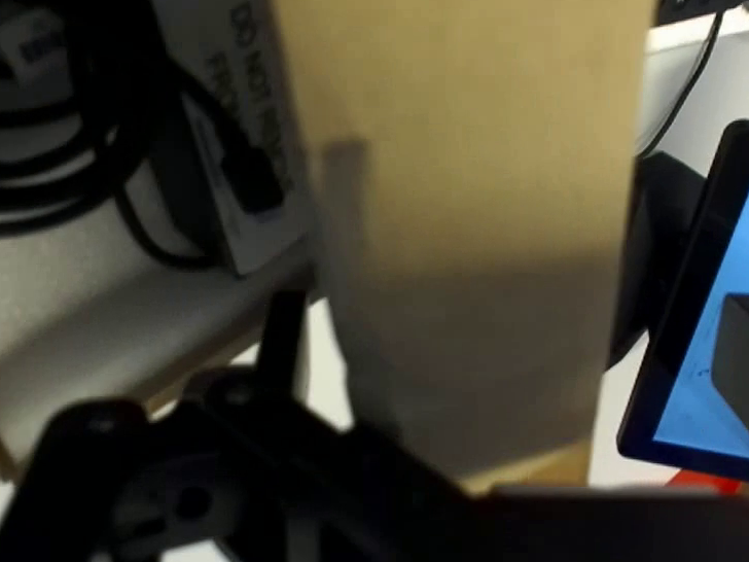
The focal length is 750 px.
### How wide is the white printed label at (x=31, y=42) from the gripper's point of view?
approximately 0.015 m

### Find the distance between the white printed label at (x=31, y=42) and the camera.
approximately 0.184 m

